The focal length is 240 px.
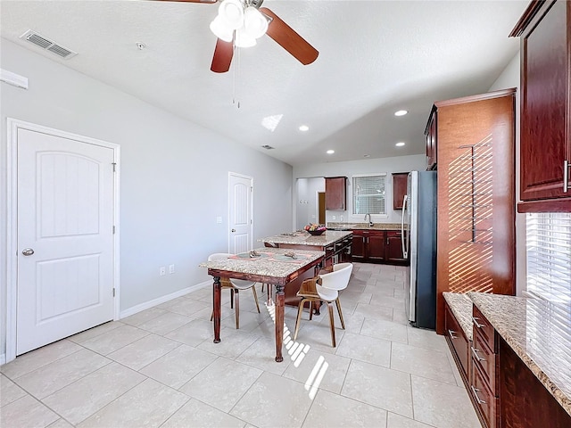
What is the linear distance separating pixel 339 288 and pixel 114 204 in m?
2.75

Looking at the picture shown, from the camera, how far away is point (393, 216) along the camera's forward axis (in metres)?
6.36

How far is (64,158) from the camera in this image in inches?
97.0

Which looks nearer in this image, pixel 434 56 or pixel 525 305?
pixel 525 305

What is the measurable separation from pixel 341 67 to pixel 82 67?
2608mm

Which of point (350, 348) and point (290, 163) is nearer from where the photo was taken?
point (350, 348)

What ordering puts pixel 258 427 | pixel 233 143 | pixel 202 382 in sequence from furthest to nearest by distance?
1. pixel 233 143
2. pixel 202 382
3. pixel 258 427

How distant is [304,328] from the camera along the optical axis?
8.89 ft

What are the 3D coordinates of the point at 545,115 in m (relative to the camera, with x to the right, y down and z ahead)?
(1.26, -0.48, 1.17)

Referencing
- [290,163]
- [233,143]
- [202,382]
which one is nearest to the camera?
[202,382]

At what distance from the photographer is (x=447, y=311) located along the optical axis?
7.72 ft

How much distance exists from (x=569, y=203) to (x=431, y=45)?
1.76m

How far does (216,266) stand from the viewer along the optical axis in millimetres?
2271

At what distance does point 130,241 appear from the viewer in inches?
120

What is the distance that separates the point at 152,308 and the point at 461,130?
4.20m

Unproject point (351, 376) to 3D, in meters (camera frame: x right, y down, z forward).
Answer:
(0.52, 1.28, 1.89)

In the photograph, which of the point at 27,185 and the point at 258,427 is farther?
the point at 27,185

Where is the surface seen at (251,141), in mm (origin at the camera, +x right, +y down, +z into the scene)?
(-705, -1493, 4957)

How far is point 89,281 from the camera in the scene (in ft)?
8.79

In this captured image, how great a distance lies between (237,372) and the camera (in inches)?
76.6

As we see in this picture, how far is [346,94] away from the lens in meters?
2.96

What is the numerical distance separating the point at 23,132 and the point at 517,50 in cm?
448

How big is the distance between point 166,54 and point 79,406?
2.84 meters
